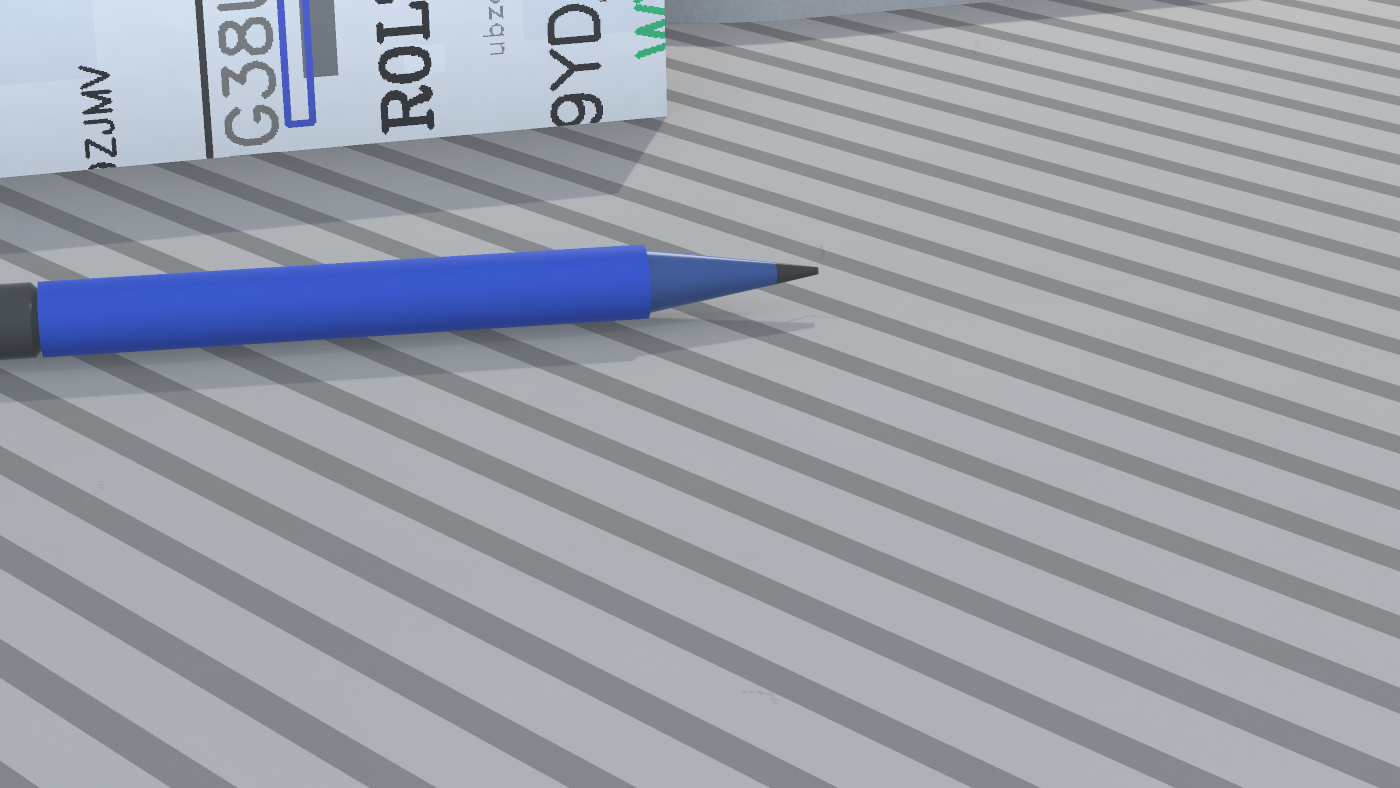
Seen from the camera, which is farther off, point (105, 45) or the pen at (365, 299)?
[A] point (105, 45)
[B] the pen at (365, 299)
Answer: [A]
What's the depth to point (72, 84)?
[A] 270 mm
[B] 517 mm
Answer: [B]
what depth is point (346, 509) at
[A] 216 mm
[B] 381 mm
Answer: [B]
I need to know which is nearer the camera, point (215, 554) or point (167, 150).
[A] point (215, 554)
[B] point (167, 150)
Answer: [A]
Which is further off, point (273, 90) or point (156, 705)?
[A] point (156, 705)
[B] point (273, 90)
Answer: [B]
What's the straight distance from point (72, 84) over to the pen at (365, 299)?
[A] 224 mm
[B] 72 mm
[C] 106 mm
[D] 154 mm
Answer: [C]
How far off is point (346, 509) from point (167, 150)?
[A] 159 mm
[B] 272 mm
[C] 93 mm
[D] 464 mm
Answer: [A]
